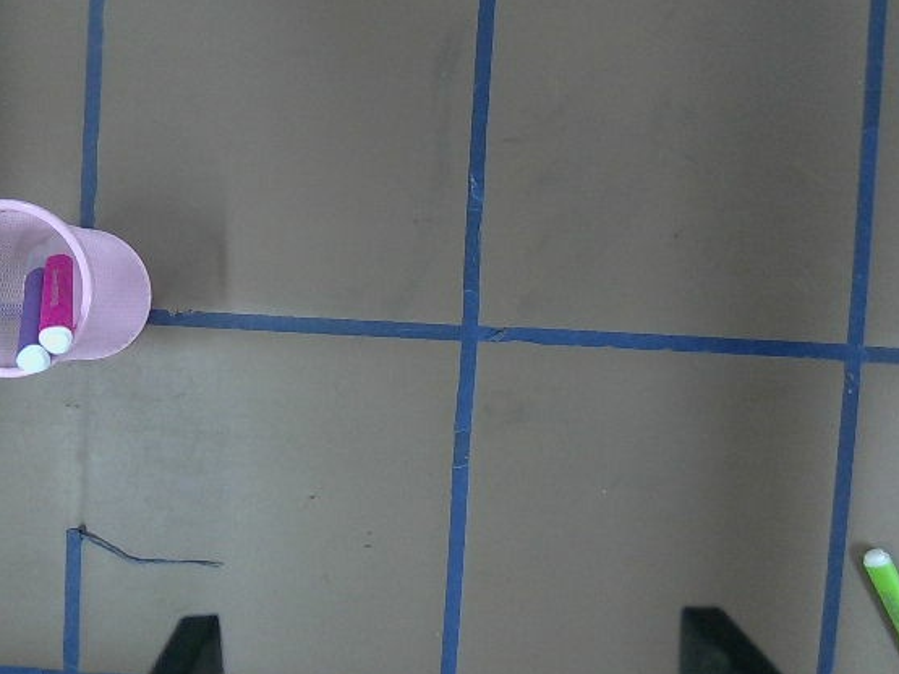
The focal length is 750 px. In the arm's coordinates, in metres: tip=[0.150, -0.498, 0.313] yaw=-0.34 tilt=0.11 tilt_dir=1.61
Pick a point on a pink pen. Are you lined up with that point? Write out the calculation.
Pink pen: at (57, 287)
Where the gripper would land: (433, 454)
Offset right in the picture ~ -0.197 m
Offset up in the picture ~ 0.101 m
Picture right, in the arm's axes = (cos(yaw), sin(yaw)) = (cos(-0.34), sin(-0.34)) = (0.943, -0.333)
Picture up, in the arm's axes = (-sin(yaw), cos(yaw)) = (0.333, 0.943)
Move = offset right * picture right + offset up * picture up = -0.197 * (0.943, -0.333) + 0.101 * (0.333, 0.943) = (-0.152, 0.161) m
Target = tip + move = (0.150, -0.498) + (-0.152, 0.161) = (-0.002, -0.337) m
Distance to move = sqrt((-0.152)**2 + 0.161**2) = 0.221 m
Lined up (within 0.02 m)? 0.221 >= 0.02, so no
